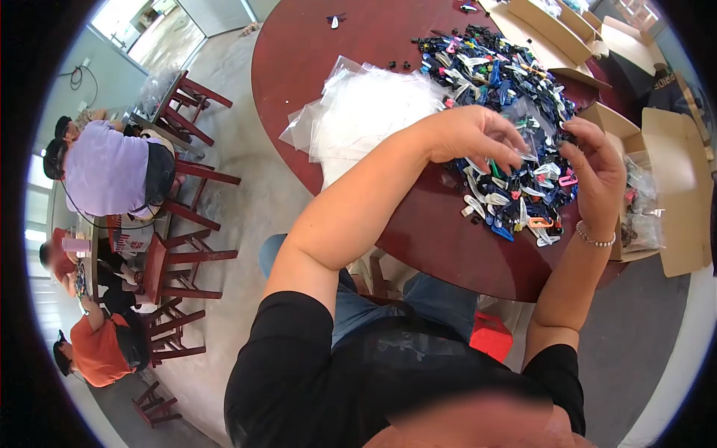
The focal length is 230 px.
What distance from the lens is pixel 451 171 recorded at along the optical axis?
0.329m

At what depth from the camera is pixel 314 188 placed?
0.335m

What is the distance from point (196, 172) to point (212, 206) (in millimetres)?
334

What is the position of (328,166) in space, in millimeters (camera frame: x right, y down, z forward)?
(-74, -86, 327)

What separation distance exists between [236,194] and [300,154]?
3.868ft

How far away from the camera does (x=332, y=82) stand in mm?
326

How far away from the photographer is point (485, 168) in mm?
276

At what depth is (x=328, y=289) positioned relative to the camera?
0.884 feet

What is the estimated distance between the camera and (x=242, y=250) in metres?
1.196

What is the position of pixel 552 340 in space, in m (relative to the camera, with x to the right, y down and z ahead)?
(0.255, 0.170, 0.231)

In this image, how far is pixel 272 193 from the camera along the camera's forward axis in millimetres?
1235

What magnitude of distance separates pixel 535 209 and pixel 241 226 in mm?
1409

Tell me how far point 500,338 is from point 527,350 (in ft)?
2.272

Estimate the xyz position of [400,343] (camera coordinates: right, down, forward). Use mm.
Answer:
(27, 143, 250)

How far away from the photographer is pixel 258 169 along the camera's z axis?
125.1 centimetres

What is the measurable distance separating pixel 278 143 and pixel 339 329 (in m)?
0.429

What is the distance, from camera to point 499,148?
21.6 centimetres
